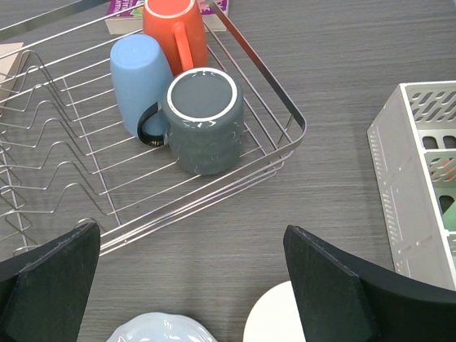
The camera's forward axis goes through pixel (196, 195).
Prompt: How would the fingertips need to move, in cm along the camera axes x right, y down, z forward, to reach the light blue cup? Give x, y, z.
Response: [-5.3, -14.2, 17.2]

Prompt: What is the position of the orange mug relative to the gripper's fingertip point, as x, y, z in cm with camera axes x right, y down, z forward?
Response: [-2.1, -20.8, 19.9]

